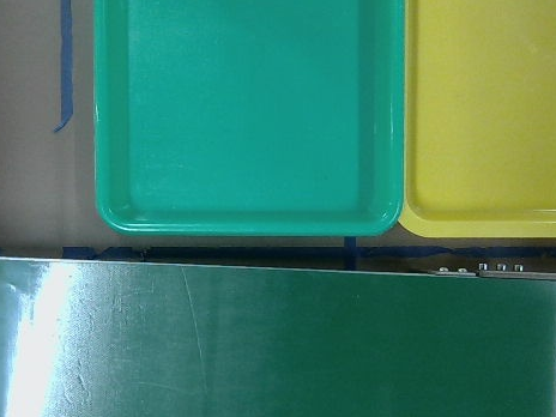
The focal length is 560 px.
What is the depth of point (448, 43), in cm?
48.1
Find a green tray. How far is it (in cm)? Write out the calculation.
Pixel: (249, 92)
Endpoints: (96, 107), (403, 107)
Size in pixels = 403 - 96 = 307 px
True size ≈ 24.8 cm
Distance from the camera = focal length · true size / size in pixels = 560 · 24.8 / 307 = 45.2 cm
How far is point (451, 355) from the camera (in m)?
0.427
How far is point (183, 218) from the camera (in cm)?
47.0
